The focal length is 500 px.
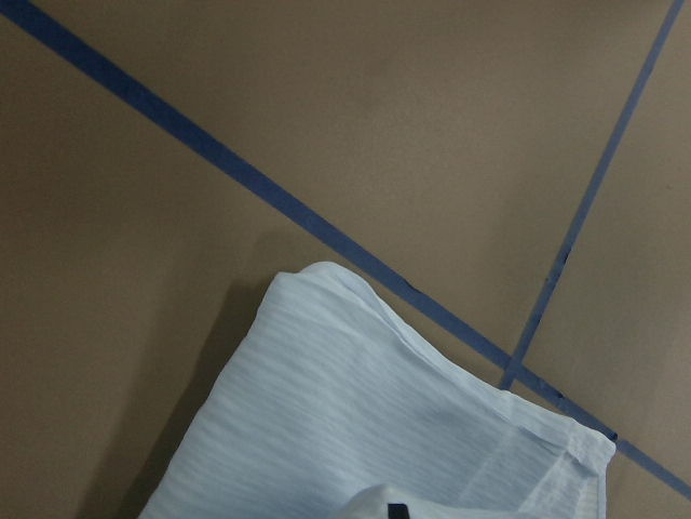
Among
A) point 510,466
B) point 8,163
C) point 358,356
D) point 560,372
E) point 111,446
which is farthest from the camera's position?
point 560,372

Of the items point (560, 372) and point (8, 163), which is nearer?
point (8, 163)

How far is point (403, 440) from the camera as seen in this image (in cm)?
26.3

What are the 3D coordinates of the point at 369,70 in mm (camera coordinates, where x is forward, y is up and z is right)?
(255, 97, 12)

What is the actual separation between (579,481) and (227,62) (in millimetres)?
327

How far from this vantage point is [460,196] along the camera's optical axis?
287mm

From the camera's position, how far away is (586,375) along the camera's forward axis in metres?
0.352

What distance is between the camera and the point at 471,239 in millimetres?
293

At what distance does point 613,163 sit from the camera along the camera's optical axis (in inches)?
13.79

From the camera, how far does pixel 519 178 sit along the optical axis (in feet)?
1.014

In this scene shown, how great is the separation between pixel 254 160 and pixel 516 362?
205 mm

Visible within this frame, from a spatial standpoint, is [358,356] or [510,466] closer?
[358,356]

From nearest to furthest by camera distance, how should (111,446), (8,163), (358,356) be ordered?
(8,163) → (111,446) → (358,356)

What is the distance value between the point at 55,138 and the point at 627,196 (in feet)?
1.167

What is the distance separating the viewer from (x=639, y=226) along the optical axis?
36.9cm

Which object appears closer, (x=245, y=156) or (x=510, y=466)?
(x=245, y=156)

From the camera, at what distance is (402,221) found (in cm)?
26.8

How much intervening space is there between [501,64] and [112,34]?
210 millimetres

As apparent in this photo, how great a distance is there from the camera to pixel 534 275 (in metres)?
0.321

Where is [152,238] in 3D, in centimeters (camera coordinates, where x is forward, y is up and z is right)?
(20.9, 1.0, -8.0)

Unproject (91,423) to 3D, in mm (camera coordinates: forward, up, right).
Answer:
(205, -66, -104)

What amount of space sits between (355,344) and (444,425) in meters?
0.076

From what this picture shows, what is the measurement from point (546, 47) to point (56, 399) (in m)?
0.326
